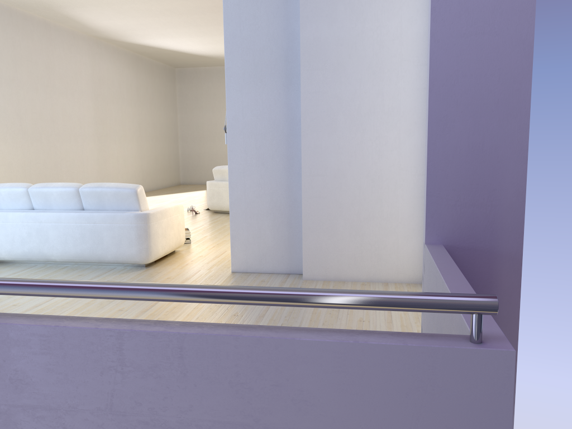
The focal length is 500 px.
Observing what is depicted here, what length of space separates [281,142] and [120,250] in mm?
1953

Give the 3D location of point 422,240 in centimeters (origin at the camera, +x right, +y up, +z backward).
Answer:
(117, -22, -425)

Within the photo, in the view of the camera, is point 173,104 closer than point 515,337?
No

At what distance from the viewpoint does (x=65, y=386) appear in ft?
4.17

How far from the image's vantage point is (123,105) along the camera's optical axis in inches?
474

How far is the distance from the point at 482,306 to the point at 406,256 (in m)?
3.28

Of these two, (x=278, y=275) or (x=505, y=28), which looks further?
(x=278, y=275)

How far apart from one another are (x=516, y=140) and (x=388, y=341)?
4.34ft

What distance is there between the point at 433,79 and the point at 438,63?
6cm

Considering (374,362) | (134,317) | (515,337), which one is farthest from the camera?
(134,317)

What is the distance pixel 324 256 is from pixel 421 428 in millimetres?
3295

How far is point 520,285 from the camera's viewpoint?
7.01 ft

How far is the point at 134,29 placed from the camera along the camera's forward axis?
10.1 metres

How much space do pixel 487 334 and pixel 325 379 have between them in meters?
0.39

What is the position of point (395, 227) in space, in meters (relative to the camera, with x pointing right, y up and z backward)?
(0.94, -0.11, -4.27)

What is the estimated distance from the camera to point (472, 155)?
6.87ft

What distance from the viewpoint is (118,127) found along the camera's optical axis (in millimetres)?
11823

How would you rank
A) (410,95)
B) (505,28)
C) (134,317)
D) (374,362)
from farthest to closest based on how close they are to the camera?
1. (410,95)
2. (134,317)
3. (505,28)
4. (374,362)

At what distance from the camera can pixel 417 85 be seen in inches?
161

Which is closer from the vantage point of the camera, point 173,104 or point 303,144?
point 303,144

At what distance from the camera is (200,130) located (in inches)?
606

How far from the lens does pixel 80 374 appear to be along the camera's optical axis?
4.12 feet

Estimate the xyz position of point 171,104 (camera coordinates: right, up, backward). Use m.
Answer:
(-3.46, 3.32, -14.92)
